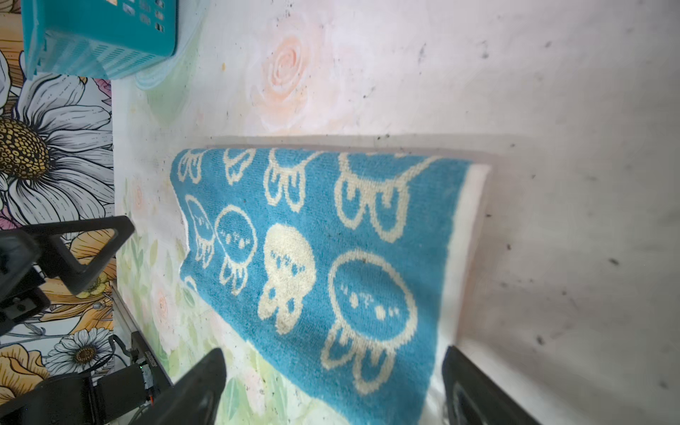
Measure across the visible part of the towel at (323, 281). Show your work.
Physical size: about 13.4 cm
Edges: (318, 398), (330, 152)
Apparent size = sqrt((330 - 318)^2 + (398 - 152)^2) = 246 px
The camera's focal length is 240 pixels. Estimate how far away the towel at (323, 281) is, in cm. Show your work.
Distance = focal length * physical size / apparent size = 240 * 13.4 / 246 = 13.1 cm
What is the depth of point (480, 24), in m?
0.097
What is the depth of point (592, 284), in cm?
8.2
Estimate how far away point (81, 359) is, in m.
0.564
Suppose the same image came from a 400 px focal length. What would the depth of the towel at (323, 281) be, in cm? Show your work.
Distance = focal length * physical size / apparent size = 400 * 13.4 / 246 = 21.8 cm
